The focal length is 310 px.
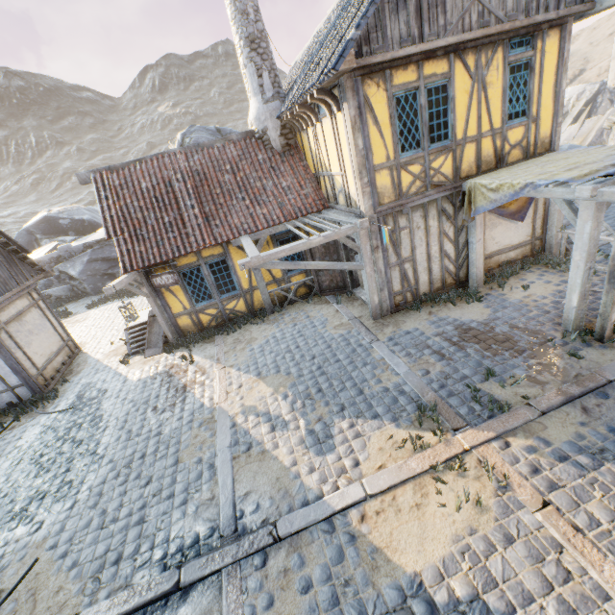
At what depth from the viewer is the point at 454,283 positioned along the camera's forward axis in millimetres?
9227

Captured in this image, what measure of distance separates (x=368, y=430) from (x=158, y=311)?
762 centimetres

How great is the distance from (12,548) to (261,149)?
38.1ft

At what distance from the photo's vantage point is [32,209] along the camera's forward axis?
51531 mm

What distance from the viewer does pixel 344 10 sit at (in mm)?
7793

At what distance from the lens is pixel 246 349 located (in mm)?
9289

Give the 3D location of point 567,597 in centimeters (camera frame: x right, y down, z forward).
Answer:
(275, 307, 326)

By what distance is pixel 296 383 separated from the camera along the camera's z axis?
289 inches

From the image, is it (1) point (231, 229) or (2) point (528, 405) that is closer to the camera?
(2) point (528, 405)

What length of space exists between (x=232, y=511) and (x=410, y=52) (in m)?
9.18

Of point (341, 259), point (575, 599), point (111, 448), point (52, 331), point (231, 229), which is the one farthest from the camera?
point (52, 331)

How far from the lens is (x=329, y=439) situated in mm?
5730

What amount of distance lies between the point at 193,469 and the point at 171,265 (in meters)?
6.16

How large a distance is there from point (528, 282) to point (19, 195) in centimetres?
8066

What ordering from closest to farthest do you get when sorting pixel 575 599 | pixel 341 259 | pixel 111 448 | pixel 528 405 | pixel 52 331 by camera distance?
pixel 575 599
pixel 528 405
pixel 111 448
pixel 341 259
pixel 52 331

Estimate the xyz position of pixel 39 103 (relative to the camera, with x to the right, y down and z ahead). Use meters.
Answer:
(-66.14, -50.47, 76.00)

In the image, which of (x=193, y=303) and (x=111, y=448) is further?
(x=193, y=303)

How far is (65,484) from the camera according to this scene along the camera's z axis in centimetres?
636

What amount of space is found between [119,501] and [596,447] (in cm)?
792

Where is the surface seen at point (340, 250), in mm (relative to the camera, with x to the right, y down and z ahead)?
(1097, -1891, 10172)

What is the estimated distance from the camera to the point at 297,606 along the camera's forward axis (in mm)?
3738

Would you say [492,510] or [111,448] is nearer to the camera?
[492,510]

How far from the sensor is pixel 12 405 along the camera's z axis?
9.60 metres
